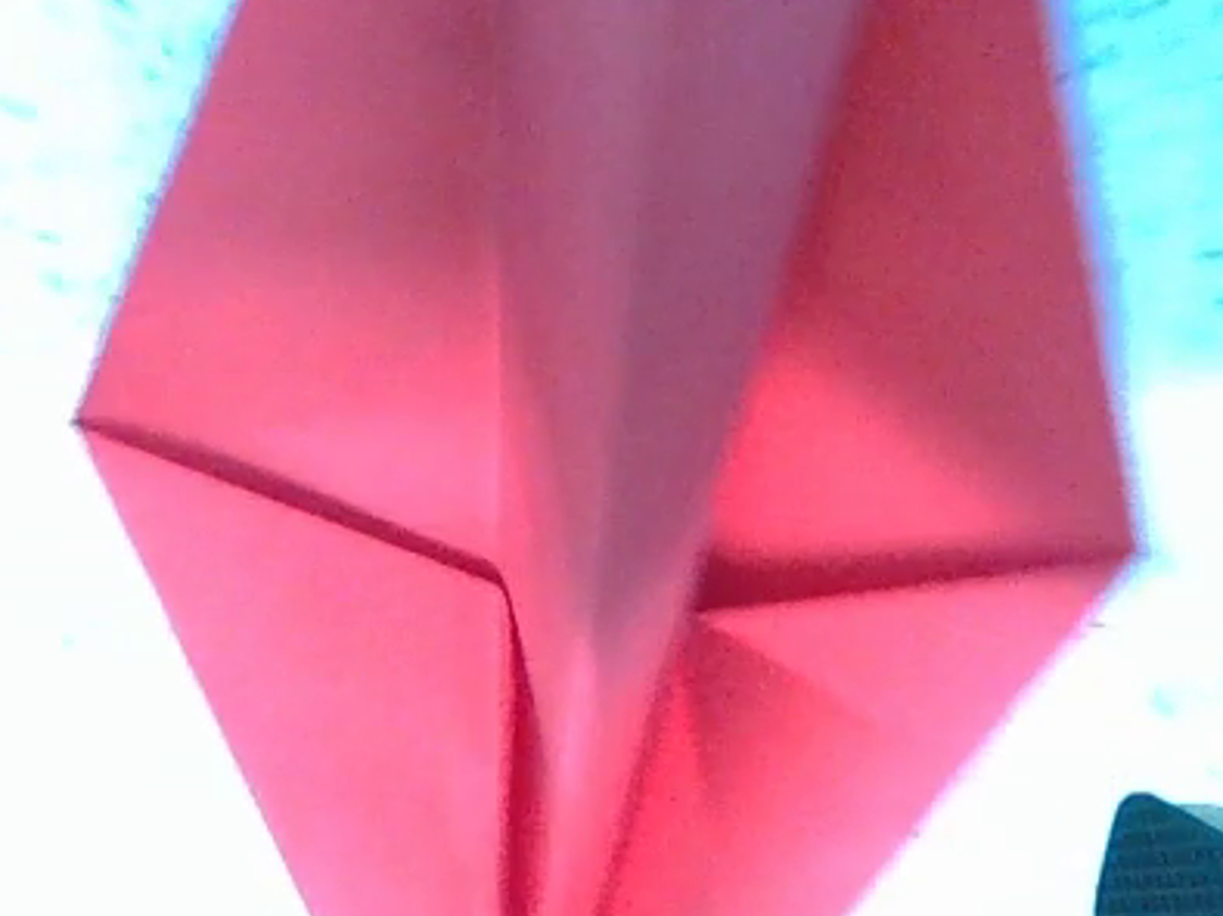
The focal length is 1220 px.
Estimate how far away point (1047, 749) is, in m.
0.16
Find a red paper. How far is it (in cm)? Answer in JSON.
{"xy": [802, 520], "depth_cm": 12.8}
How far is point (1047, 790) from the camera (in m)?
0.16
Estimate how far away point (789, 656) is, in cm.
12.6
